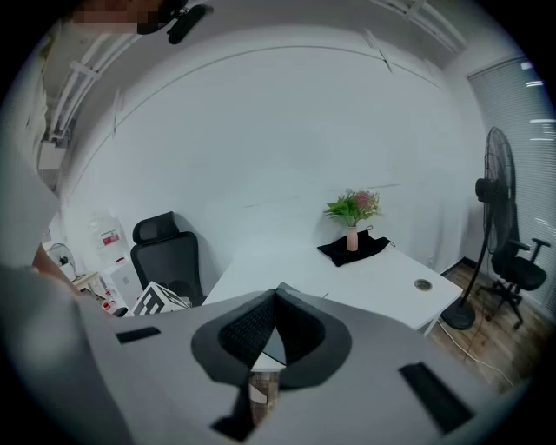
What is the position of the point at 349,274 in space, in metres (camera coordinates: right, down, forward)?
(0.280, 0.190, 0.455)

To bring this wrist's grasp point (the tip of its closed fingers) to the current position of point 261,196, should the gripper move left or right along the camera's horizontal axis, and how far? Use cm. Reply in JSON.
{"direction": "left", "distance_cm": 7.9}

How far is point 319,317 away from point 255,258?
0.701 meters

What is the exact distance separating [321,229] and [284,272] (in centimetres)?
32.5

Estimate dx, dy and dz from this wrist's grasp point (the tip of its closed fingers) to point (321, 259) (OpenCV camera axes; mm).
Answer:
(223, 113, 503)

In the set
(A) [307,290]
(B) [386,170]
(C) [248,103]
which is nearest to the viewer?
(A) [307,290]

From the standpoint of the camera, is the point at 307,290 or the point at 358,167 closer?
the point at 307,290

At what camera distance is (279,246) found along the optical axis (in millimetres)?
748

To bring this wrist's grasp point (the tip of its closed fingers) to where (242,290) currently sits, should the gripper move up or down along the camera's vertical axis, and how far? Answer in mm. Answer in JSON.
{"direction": "down", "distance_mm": 205}

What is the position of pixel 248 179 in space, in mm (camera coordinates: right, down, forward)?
(-150, -242, 664)

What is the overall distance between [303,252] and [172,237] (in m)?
0.777

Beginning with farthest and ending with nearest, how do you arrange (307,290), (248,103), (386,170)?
(386,170)
(248,103)
(307,290)

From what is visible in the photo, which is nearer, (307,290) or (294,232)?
(307,290)

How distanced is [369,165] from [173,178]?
3.852 feet

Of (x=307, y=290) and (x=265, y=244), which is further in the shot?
(x=265, y=244)

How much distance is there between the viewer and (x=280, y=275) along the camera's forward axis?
1.794 feet

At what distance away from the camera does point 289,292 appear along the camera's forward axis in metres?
0.097

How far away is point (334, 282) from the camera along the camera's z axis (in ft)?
1.410

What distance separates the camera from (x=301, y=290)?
0.429m

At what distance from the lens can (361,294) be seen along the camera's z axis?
1.130 feet

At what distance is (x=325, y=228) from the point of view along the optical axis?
2.353ft

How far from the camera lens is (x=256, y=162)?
25.27 inches

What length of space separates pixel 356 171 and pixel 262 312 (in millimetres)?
801

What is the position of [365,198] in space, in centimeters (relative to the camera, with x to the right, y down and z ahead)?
(39.7, -12.1, 52.3)

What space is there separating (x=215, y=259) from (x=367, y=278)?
815mm

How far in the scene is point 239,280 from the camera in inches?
21.87

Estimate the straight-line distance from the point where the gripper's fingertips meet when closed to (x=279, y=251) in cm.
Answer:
65.7
